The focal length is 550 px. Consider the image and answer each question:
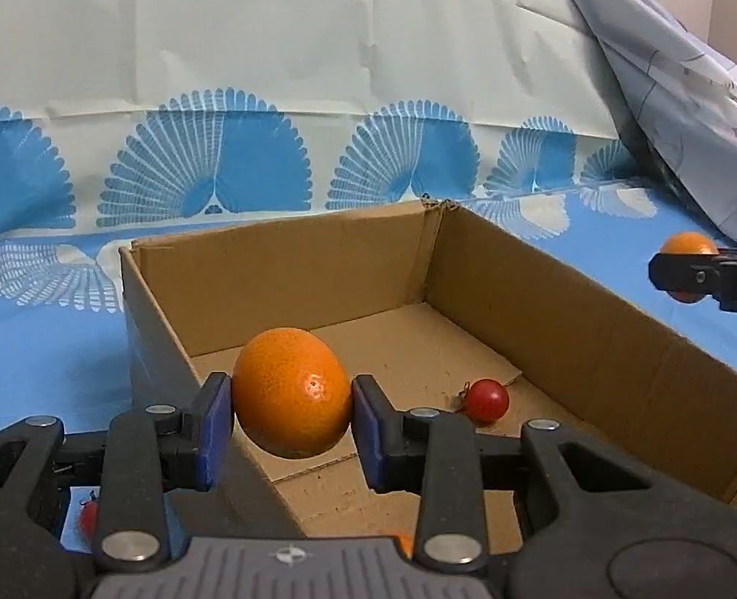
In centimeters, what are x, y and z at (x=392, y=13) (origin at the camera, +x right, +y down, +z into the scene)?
(4.3, -39.5, 69.2)

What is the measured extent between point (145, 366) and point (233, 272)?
0.102m

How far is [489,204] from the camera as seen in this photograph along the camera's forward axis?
2.796ft

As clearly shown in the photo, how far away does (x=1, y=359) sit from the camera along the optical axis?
380 millimetres

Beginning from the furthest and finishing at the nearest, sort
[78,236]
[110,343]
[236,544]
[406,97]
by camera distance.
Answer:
[406,97]
[78,236]
[110,343]
[236,544]

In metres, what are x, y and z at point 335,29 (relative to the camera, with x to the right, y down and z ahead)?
(-0.036, -0.350, 0.652)

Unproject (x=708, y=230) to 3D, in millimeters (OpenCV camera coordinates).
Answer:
(677, -117, 927)

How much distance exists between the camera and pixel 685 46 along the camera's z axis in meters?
0.846

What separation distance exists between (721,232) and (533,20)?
0.548m

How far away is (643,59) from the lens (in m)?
0.927

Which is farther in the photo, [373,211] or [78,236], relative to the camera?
[78,236]

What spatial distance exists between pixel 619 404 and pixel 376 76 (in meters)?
0.534

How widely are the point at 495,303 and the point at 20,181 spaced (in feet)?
1.611

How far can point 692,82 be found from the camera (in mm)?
880

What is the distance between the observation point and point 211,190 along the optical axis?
0.624 m

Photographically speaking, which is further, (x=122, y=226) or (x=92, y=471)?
(x=122, y=226)

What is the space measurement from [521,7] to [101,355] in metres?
0.846

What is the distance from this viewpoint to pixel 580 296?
39.3 centimetres

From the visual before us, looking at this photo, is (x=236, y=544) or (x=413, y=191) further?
(x=413, y=191)

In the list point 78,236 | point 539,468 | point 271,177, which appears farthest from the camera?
point 271,177

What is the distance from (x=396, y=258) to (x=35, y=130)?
0.396 meters

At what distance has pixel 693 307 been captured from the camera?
64.9 centimetres

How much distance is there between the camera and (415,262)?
1.618 feet
